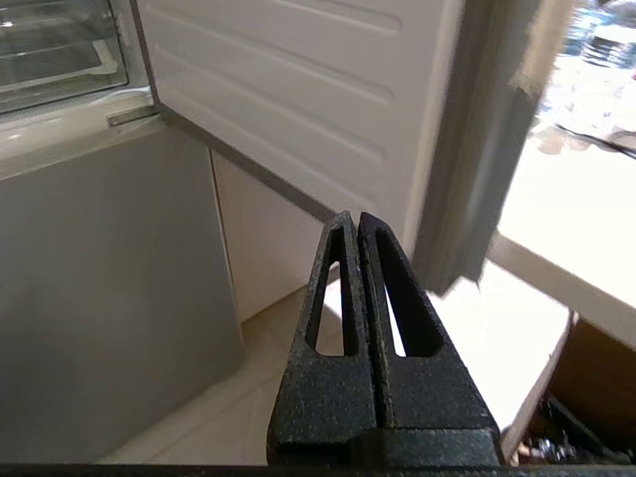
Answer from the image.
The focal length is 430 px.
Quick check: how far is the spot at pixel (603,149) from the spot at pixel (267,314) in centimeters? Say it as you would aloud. one hundred centimetres
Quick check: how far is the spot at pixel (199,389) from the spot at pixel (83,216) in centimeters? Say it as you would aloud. sixty-two centimetres
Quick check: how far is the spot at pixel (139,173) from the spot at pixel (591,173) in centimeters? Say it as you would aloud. sixty-seven centimetres
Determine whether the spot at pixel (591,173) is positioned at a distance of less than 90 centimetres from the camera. yes
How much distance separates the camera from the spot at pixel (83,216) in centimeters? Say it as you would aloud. seventy centimetres
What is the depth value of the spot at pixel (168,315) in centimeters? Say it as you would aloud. ninety-three centimetres
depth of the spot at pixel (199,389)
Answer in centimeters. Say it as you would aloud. one hundred thirteen centimetres
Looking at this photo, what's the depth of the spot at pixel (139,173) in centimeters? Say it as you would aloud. seventy-three centimetres
